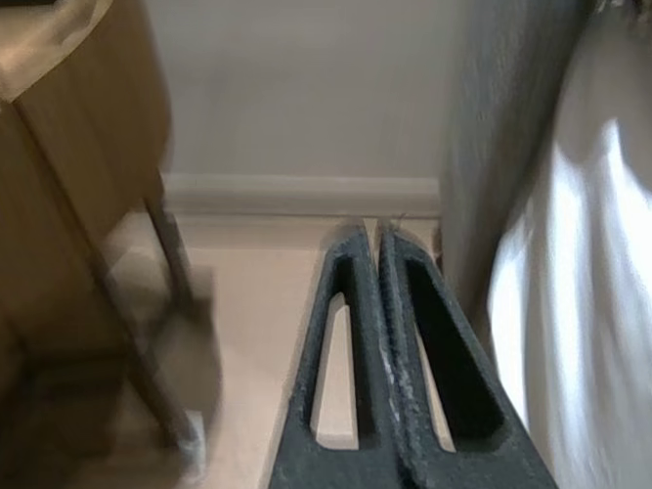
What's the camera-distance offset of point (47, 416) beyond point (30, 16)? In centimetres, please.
48.2

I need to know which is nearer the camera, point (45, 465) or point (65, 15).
point (65, 15)

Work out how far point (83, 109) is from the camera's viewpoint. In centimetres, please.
36.8

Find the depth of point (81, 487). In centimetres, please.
76.7

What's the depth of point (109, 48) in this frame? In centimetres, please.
37.3

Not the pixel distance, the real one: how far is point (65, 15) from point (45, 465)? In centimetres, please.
63.9

